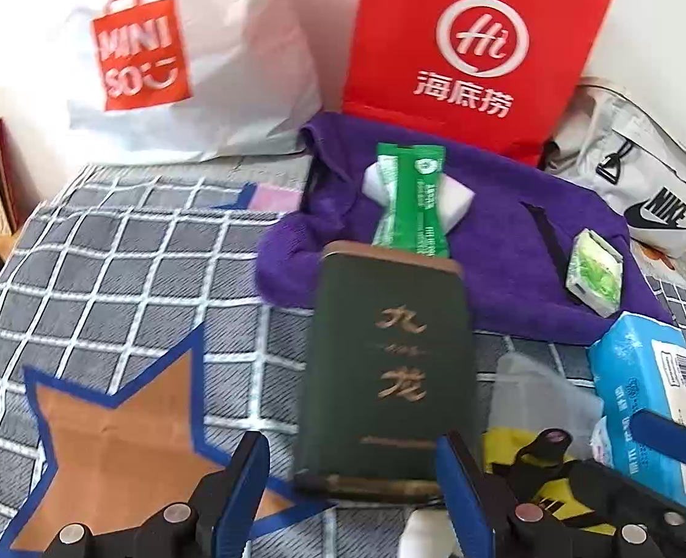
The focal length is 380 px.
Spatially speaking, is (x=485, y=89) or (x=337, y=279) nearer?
(x=337, y=279)

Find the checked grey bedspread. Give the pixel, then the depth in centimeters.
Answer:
(127,263), 24.0 centimeters

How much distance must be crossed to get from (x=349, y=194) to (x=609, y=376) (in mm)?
249

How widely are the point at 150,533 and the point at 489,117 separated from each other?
0.403 metres

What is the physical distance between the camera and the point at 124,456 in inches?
6.17

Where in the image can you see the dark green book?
(390, 367)

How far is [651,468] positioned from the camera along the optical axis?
0.494ft

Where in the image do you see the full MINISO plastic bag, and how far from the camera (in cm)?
(176, 55), 21.8 cm

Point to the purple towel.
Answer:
(512, 238)

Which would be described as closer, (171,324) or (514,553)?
(514,553)

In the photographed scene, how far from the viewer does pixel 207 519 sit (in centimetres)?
6.5

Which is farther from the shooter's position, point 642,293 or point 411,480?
point 642,293

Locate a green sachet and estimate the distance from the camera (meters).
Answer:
[414, 201], 0.274 meters

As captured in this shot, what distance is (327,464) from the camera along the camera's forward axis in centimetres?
12.2

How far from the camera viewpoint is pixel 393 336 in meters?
0.161

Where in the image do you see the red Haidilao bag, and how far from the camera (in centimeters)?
(475, 36), 27.7 centimeters

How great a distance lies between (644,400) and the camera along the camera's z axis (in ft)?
0.577

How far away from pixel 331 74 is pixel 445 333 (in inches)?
12.14

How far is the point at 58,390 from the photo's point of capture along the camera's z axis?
0.170 m

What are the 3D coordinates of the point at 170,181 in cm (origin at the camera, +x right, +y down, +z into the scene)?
(-15.0, -9.0, 29.9)

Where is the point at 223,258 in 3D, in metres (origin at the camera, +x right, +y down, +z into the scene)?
(-0.083, -0.016, 0.252)

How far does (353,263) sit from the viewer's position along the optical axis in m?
0.187

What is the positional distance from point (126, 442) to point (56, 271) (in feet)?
0.495
